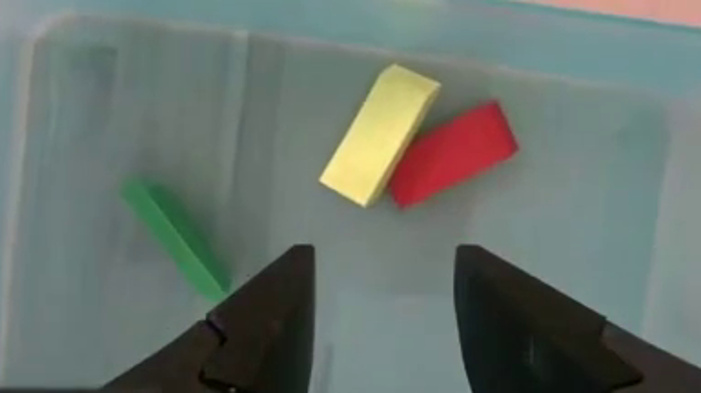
Planning a pinch grasp: is the red eraser at (450, 151) narrower than the 0.043 meters finger gap? Answer yes or no. Answer: Yes
Along its longest axis, how long is the red eraser at (450, 151)? Answer: The real-world length of the red eraser at (450, 151) comes to approximately 0.049 meters.
distance camera the green eraser at (175, 235) Answer: The estimated depth of the green eraser at (175, 235) from the camera is 0.191 meters.
Quick one: depth of the yellow eraser at (379, 133)? Answer: Measured from the camera, the yellow eraser at (379, 133) is 0.203 meters away.
